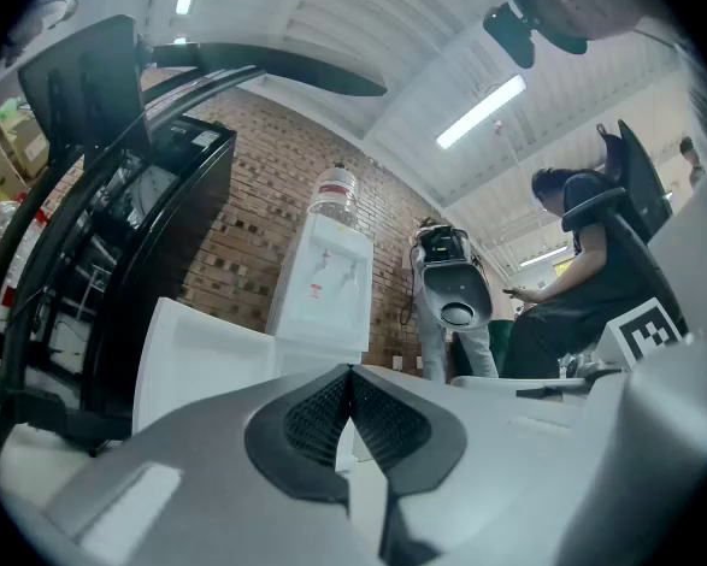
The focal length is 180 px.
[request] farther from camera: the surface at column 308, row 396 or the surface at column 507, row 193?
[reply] the surface at column 507, row 193
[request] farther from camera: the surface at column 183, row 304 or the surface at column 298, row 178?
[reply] the surface at column 298, row 178
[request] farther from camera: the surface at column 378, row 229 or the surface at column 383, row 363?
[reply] the surface at column 378, row 229
